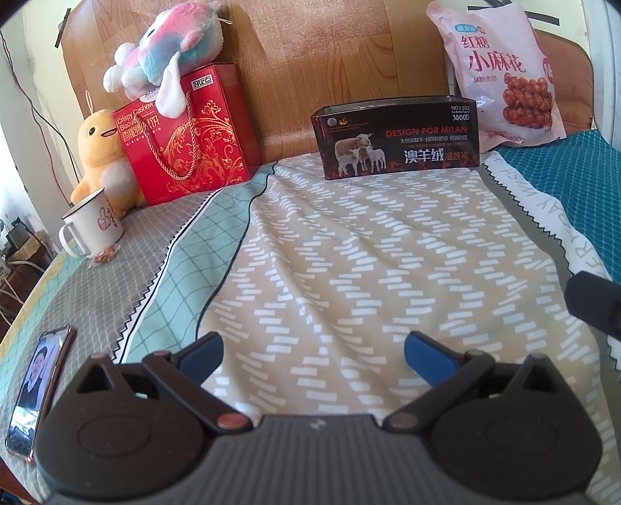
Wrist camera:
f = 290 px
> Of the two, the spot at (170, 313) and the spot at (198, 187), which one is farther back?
The spot at (198, 187).
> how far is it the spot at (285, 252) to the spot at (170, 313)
That's roughly 11.1 cm.
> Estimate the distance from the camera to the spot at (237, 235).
It's roughly 28.6 cm from the lens.
